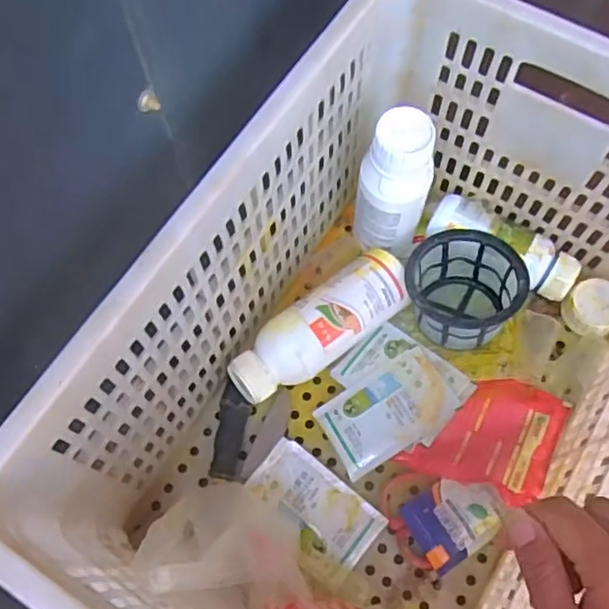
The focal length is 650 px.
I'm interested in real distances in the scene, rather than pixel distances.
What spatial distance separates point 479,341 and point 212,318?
27.8 centimetres

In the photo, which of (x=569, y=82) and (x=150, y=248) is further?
(x=569, y=82)

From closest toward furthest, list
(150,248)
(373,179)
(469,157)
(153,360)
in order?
(150,248), (153,360), (373,179), (469,157)

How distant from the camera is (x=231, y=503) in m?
0.545

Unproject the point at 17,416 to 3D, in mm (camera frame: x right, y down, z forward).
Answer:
(-169, 66, 380)

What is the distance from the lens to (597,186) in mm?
599

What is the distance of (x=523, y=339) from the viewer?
0.666 meters

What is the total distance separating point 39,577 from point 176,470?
294mm

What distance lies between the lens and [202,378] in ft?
2.023

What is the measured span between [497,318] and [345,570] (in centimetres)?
28.2

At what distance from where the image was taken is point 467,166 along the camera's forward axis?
682mm

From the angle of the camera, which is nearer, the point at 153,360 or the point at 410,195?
the point at 153,360

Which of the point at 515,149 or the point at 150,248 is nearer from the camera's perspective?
the point at 150,248

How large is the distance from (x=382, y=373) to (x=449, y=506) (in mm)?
142

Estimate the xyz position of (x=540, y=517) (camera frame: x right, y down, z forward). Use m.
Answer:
(0.120, 0.109, 0.330)

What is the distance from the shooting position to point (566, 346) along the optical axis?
0.691 meters

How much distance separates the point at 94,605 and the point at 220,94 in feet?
1.268

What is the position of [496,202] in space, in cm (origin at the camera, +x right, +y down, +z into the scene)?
(20.9, -11.1, 70.4)

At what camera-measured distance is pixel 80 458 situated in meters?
0.474

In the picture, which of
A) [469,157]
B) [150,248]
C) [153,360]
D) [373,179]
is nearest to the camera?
[150,248]

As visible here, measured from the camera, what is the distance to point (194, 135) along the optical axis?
20.88 inches

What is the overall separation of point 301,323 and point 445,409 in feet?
0.532

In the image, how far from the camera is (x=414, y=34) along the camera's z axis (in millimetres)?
585
